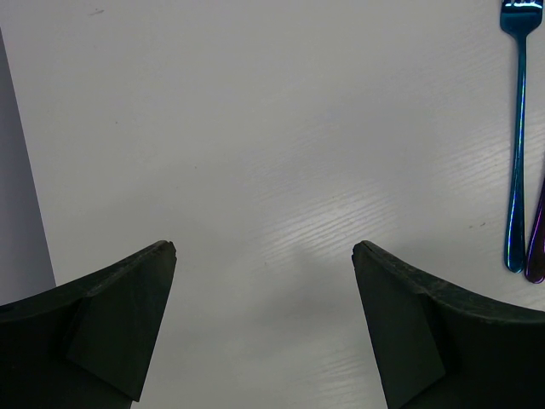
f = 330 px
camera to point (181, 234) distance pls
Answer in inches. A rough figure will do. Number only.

11

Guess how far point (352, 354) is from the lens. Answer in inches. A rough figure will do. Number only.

9

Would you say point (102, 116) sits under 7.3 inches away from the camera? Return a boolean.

False

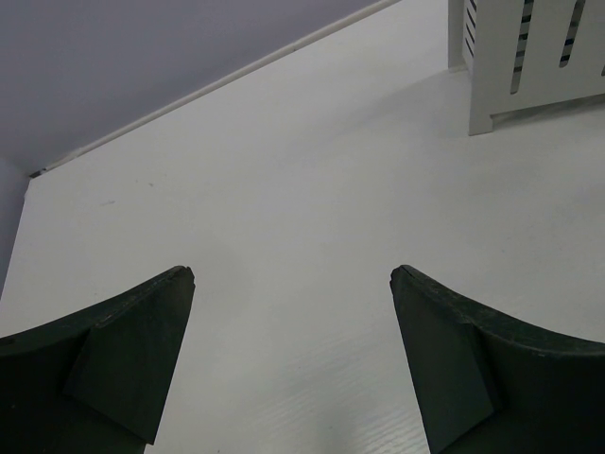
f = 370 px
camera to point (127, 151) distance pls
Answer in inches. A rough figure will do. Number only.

19

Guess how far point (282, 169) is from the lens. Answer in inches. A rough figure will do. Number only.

15

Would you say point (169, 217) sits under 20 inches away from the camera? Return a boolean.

True

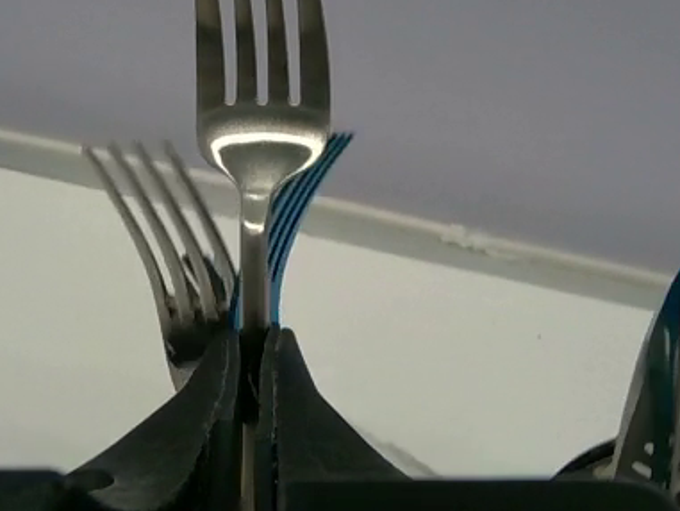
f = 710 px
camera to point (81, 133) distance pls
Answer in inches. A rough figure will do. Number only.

18

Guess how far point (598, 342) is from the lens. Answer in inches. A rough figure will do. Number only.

15

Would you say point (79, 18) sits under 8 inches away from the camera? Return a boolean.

False

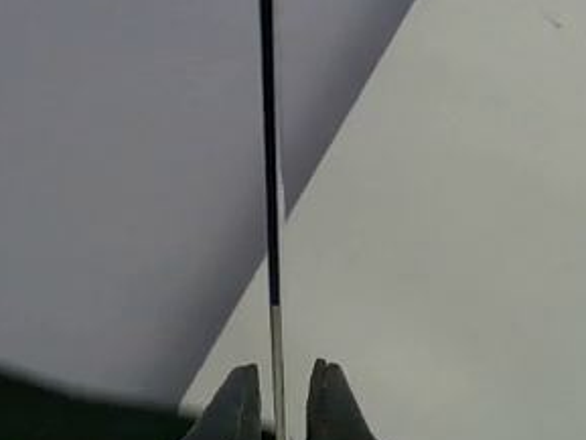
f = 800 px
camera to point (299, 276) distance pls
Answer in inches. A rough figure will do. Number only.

21

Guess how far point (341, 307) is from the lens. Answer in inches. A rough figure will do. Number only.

20

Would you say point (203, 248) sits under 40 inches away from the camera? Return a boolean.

True

